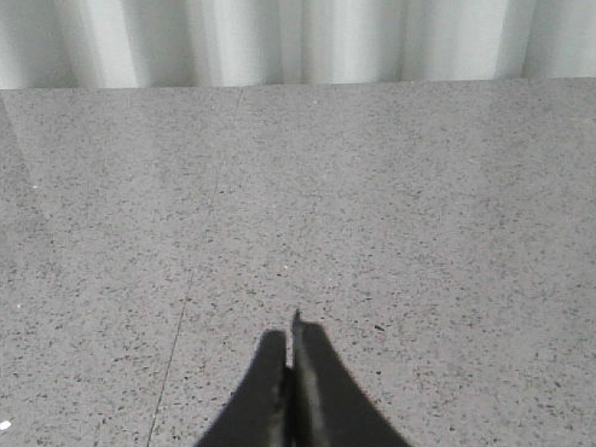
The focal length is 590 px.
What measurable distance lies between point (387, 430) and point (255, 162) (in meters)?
0.46

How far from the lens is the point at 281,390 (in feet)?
0.29

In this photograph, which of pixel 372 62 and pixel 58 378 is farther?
pixel 372 62

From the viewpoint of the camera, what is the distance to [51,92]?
2.147 ft

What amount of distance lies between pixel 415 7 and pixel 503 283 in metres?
0.36

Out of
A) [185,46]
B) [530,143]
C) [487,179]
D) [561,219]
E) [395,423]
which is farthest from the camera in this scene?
[185,46]

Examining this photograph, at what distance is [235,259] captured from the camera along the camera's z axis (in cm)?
42.1

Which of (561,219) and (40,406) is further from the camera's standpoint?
(561,219)

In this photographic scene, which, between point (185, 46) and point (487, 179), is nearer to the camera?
point (487, 179)

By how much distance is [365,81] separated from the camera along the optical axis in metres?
0.66

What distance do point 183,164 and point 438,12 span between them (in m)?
0.32

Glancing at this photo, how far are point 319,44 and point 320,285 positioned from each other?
347mm

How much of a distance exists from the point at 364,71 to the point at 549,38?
205 millimetres

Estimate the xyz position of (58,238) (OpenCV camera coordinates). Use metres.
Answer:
(-0.180, 0.011, 0.445)

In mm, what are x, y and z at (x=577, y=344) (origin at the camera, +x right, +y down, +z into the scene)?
(161, 70, 353)

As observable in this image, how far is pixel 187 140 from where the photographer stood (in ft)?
1.83

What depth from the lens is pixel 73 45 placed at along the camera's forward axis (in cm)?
66.3

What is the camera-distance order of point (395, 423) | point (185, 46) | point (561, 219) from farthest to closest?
point (185, 46)
point (561, 219)
point (395, 423)

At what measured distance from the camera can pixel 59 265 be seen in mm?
419

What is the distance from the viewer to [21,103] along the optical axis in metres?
0.63

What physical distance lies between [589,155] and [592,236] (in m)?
0.12

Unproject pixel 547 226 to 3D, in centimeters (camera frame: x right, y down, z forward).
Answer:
(18.1, 0.2, 44.2)

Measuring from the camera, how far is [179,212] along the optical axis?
468 mm
